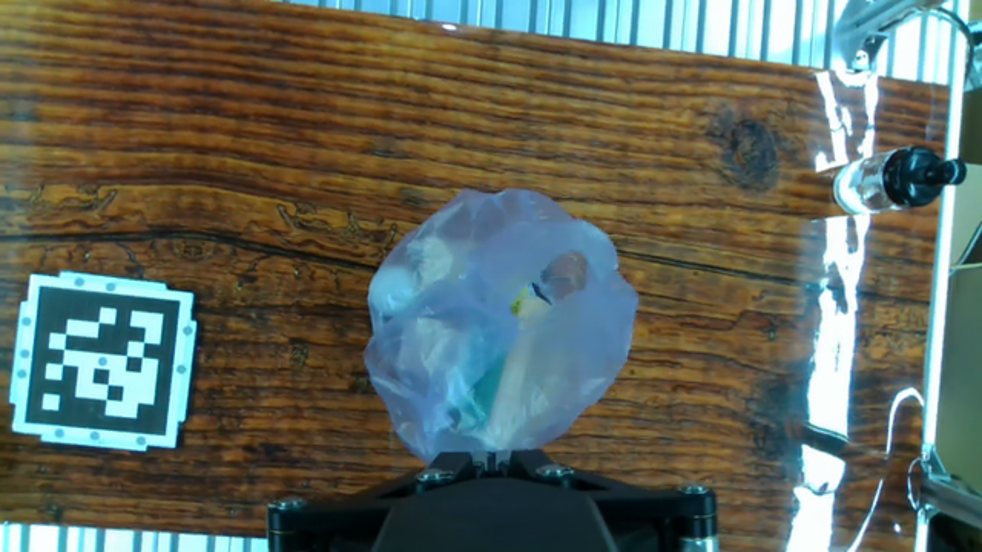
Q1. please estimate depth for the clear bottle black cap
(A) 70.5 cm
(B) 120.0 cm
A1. (A)

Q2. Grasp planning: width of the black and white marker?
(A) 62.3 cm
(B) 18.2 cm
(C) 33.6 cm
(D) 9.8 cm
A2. (B)

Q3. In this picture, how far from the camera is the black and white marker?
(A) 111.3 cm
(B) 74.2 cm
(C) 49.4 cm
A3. (B)

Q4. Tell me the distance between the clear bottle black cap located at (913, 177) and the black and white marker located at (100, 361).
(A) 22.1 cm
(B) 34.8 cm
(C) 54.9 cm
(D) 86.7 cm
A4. (D)

